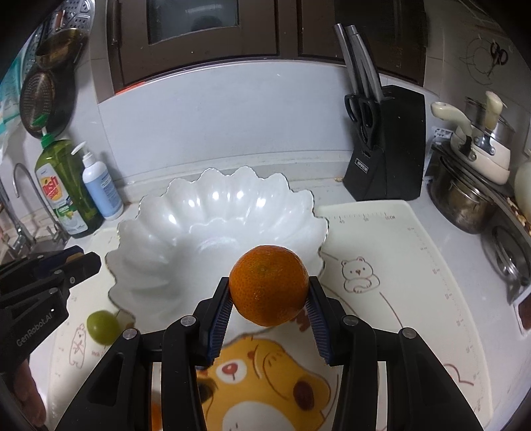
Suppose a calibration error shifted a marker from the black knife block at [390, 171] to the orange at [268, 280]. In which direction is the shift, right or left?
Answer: left
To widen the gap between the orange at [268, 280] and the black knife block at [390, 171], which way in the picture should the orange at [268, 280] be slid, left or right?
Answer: left
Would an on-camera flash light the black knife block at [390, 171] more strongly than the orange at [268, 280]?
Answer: no
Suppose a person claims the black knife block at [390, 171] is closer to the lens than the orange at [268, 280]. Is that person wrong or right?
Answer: wrong
